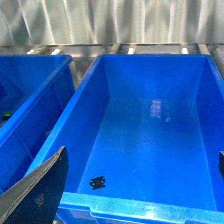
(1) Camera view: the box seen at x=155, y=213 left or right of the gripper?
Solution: right
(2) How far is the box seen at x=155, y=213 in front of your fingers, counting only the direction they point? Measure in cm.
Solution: 5.9 cm
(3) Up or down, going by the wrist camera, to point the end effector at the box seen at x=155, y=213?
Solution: down
